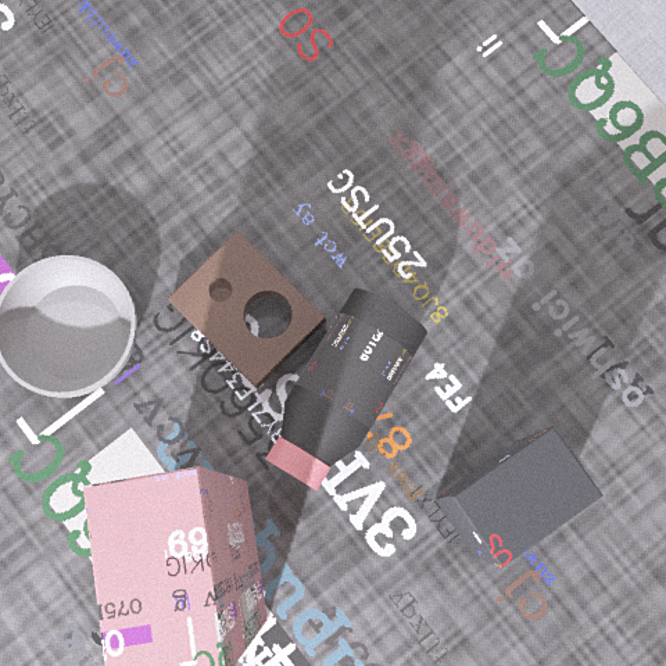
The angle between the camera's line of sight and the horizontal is 80°.
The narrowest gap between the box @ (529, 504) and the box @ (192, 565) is 9.4 cm.
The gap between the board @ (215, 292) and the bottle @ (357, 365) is 0.7 cm.
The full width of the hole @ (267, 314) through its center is 2.5 cm.
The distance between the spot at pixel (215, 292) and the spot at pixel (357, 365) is 9.3 cm.
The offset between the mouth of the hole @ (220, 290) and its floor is 0.5 cm.
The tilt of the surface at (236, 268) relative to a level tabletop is 0°.
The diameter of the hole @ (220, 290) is 1.3 cm.
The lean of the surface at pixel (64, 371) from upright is 89°.
